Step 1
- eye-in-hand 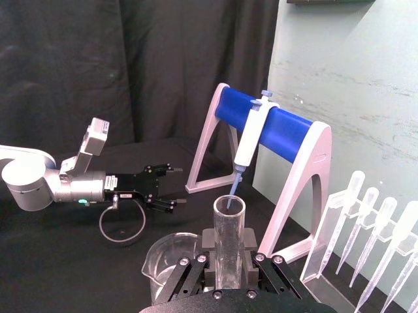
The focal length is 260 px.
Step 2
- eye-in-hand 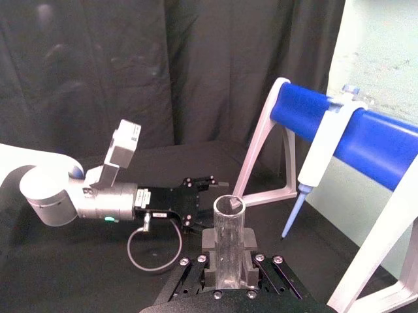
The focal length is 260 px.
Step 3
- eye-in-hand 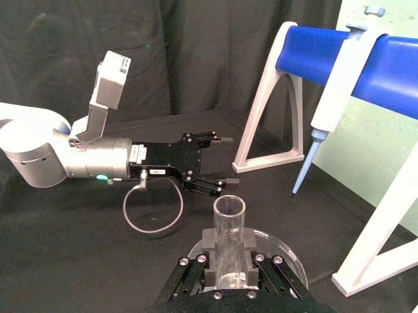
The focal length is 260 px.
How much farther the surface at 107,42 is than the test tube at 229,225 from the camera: 19.5 in.
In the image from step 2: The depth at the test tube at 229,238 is 5.4 in.
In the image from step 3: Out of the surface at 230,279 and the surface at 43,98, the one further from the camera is the surface at 43,98.
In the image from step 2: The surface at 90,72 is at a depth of 25.9 in.
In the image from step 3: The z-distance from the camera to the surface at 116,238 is 14.8 in.
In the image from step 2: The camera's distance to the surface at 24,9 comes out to 22.3 in.
